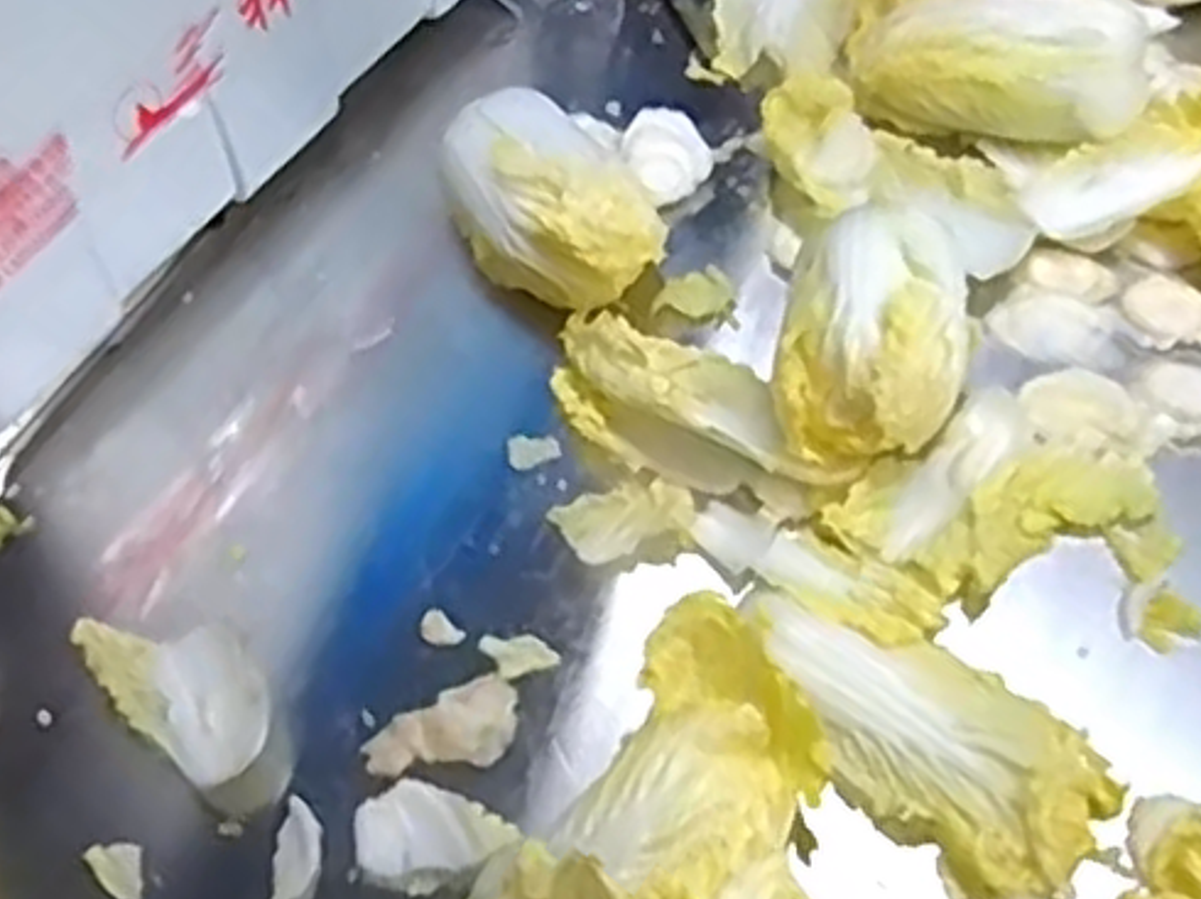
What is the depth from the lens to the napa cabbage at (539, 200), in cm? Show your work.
Opposite edges: (457, 115), (628, 293)
Real span across the line of sight ~ 12.3 cm
Apparent span = sqrt((628 - 457)**2 + (293 - 115)**2) = 247 px
Focal length ~ 1370 px
Depth = focal length * real span / apparent span = 1370 * 12.3 / 247 = 68.2 cm
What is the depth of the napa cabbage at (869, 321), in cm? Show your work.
Opposite edges: (869, 205), (869, 463)
Real span across the line of sight ~ 11.4 cm
Apparent span = 463 - 205 = 258 px
Depth = focal length * real span / apparent span = 1370 * 11.4 / 258 = 60.5 cm
